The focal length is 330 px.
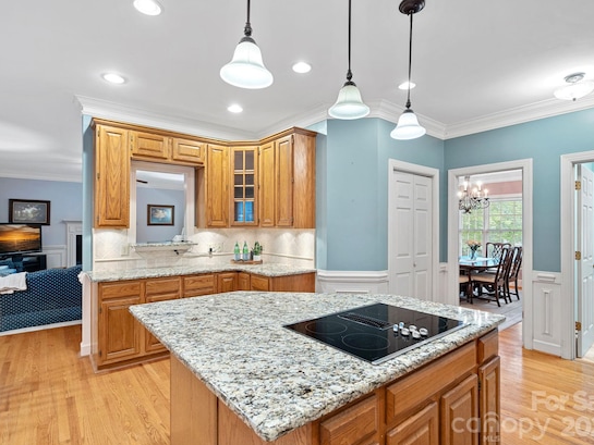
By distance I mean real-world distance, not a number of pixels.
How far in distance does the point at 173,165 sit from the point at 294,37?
243 cm

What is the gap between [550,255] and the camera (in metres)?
3.54

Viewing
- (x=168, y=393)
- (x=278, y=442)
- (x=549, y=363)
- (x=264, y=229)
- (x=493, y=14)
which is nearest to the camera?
(x=278, y=442)

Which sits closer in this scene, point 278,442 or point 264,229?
point 278,442

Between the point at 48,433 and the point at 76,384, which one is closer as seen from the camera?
the point at 48,433

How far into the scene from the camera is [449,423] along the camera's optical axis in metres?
1.43

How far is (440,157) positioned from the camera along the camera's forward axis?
14.5 feet

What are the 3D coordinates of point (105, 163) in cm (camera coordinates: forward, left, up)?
(336, 197, 61)

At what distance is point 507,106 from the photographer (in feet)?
12.0

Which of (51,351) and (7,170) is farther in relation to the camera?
(7,170)

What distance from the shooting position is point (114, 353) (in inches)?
123

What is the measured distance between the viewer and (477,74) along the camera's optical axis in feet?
9.56

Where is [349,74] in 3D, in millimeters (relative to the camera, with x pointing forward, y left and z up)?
(1794, -286, 811)

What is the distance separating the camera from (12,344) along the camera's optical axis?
383 cm

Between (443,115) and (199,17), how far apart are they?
3020 millimetres

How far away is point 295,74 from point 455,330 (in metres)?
2.41

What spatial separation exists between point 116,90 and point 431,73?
2999 mm

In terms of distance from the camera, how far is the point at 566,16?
6.96 ft

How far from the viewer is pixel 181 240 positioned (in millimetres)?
4168

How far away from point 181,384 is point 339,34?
2397mm

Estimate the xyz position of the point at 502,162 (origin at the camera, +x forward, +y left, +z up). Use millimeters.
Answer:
(3901, -2444, 712)

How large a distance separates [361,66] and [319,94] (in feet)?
2.13

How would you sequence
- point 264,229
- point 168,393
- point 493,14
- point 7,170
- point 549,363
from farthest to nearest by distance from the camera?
point 7,170 > point 264,229 > point 549,363 > point 168,393 > point 493,14
